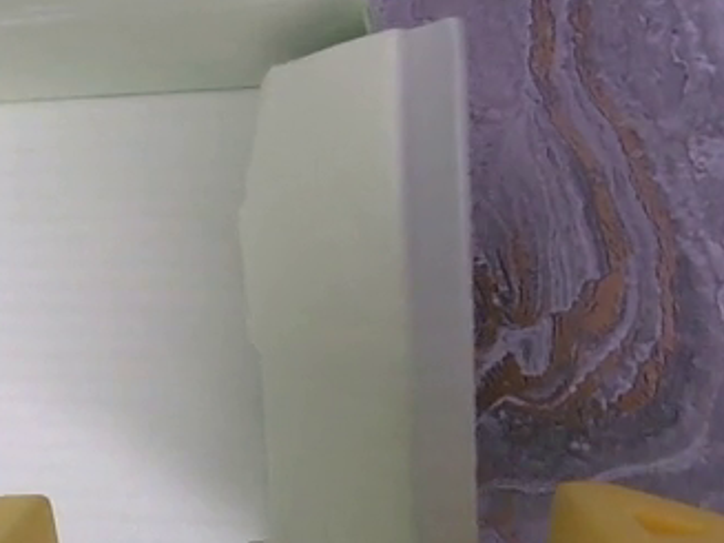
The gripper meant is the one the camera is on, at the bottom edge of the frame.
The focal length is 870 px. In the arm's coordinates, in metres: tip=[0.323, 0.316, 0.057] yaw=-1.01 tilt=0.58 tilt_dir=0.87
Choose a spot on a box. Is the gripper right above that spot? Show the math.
Box: pixel (12, 158)
Going straight down, the gripper lands at: (352, 460)
Offset right in the image ≈ -0.055 m
Offset up in the image ≈ 0.049 m
Image right, in the arm's axes = (cos(yaw), sin(yaw)) = (cos(-1.01), sin(-1.01)) = (0.532, -0.847)
Image up, in the arm's axes = (-sin(yaw), cos(yaw)) = (0.847, 0.532)
Move = offset right * image right + offset up * image up = -0.055 * (0.532, -0.847) + 0.049 * (0.847, 0.532) = (0.012, 0.073) m
New position = tip + move = (0.323, 0.316) + (0.012, 0.073) = (0.335, 0.389) m
Distance to move = sqrt(0.012^2 + 0.073^2) = 0.074 m
Lined up (within 0.02 m)? 0.074 >= 0.02, so no
